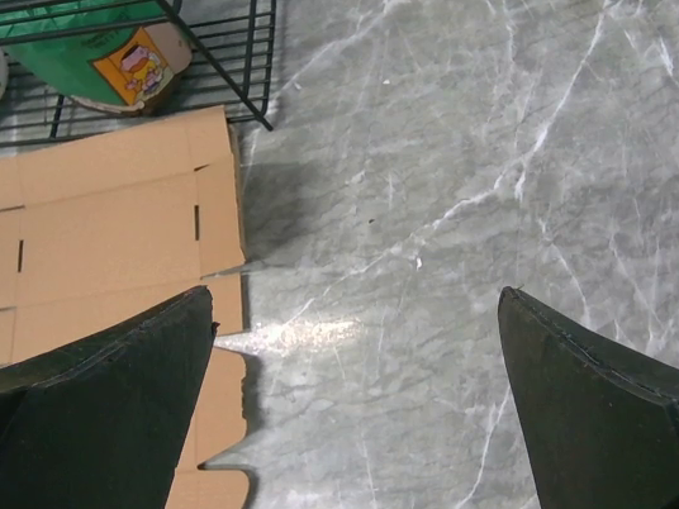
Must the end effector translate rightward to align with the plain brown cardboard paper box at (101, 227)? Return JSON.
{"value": false}

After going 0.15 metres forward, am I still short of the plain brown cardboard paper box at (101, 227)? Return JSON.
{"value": true}

